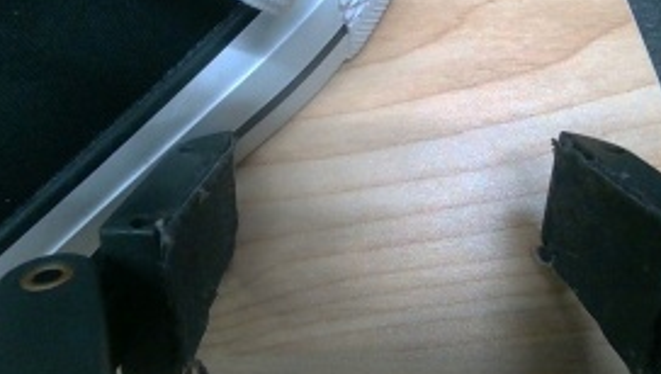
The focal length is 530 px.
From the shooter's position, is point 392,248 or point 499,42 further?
point 499,42

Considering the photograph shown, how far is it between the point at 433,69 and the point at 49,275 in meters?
0.09

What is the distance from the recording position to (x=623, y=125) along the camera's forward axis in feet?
0.39

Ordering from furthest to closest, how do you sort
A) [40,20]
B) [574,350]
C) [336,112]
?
[336,112]
[574,350]
[40,20]

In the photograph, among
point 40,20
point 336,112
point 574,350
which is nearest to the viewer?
point 40,20

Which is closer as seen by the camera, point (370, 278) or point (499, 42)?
point (370, 278)

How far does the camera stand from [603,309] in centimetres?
7.7

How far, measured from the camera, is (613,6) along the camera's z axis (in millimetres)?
133

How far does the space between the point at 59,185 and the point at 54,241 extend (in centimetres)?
1.0

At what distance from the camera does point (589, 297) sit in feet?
0.26

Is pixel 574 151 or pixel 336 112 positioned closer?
pixel 574 151

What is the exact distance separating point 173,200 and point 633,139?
0.334 feet

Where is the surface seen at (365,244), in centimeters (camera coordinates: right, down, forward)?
(0.7, 1.1, 10.8)

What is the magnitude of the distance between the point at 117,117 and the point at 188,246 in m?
0.03

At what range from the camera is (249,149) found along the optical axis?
0.11 meters

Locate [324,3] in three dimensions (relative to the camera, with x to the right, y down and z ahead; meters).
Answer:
(-0.001, -0.036, 0.101)

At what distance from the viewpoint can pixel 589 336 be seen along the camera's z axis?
0.10 m

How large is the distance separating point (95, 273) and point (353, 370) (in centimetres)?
5.3

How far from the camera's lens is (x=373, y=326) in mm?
101

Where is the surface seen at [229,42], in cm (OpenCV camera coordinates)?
(-1.8, -2.6, 9.2)

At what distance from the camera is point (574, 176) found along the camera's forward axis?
8.2 cm

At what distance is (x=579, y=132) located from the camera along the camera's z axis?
118 millimetres

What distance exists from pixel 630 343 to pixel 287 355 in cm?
5.6
